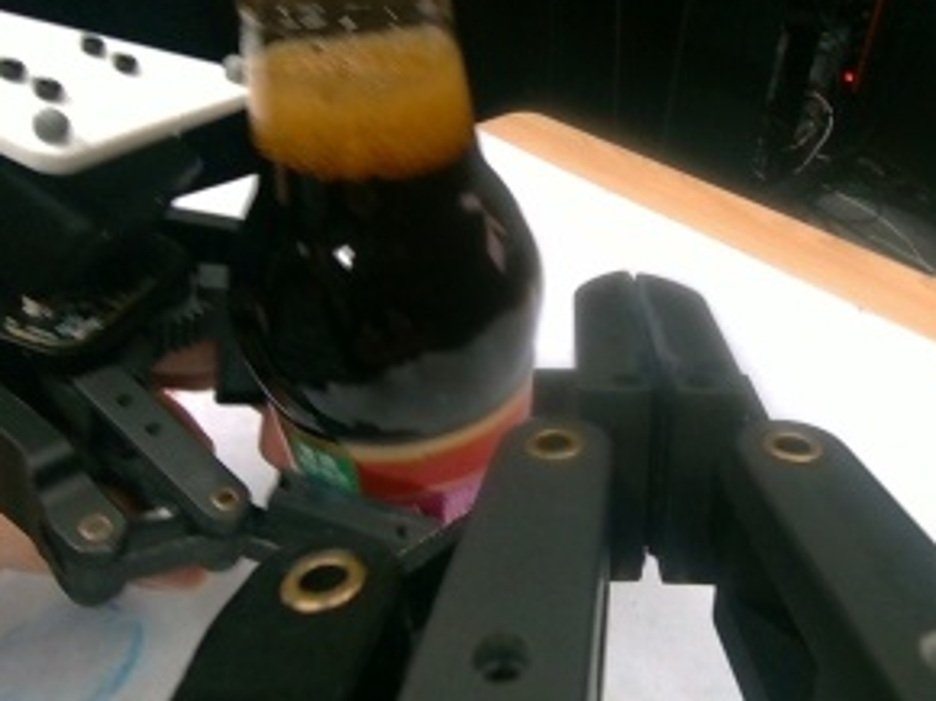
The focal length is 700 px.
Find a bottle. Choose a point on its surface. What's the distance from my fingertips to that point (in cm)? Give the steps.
Where the fingertips would meet: pixel (632, 353), depth ≈ 11.2 cm
Bottle: pixel (385, 272), depth ≈ 12.6 cm
Ahead = object depth - fingertip depth = 12.6 - 11.2 = 1.4 cm
Right of the fingertips ≈ -4.3 cm
Down from the fingertips ≈ -1.4 cm
Distance = √(ahead² + right² + down²) = √(1.4² + (-4.3)² + (-1.4)²) = 4.7 cm
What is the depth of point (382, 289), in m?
0.126
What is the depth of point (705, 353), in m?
0.086
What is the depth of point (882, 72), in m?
1.810
